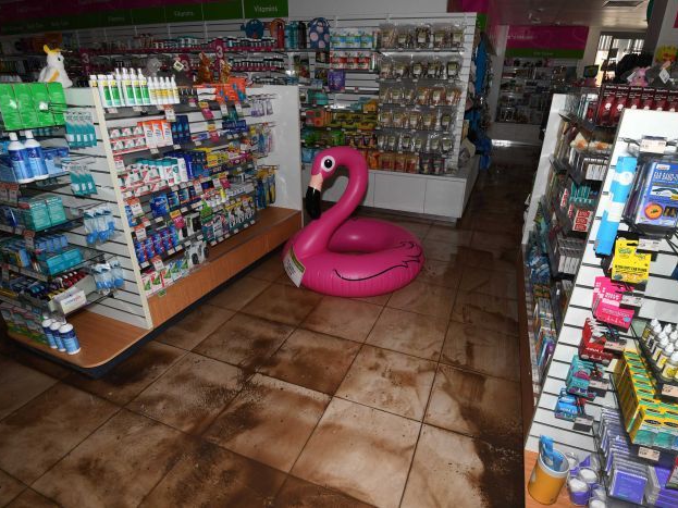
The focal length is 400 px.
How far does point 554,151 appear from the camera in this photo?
4163 mm

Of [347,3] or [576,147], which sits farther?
[347,3]

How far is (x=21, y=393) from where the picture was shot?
3.11 m

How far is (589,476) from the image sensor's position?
2077 millimetres

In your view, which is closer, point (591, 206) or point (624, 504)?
point (624, 504)

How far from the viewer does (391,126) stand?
6465 millimetres

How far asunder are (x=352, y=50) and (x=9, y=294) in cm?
550

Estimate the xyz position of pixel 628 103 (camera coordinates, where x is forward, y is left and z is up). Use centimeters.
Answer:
(233, -173, 90)

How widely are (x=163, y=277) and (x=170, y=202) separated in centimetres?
67

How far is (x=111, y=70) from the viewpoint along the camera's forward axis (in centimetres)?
815

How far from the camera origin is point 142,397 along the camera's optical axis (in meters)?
3.06

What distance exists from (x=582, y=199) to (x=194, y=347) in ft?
10.9

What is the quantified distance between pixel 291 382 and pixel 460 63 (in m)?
5.07

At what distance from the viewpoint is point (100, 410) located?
2949mm

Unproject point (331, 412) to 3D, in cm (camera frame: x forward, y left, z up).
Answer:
(290, 5, -114)

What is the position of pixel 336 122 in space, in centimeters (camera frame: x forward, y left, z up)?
(684, 3, 224)

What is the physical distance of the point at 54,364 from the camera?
340cm

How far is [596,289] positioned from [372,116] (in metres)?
5.29

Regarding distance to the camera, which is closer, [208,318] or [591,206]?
[591,206]

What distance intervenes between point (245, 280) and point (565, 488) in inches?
143

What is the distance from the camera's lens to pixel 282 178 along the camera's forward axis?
17.9 feet

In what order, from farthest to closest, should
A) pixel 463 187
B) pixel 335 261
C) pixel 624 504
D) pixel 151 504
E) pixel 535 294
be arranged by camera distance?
pixel 463 187, pixel 335 261, pixel 535 294, pixel 151 504, pixel 624 504

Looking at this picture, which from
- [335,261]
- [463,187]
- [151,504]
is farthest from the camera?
[463,187]
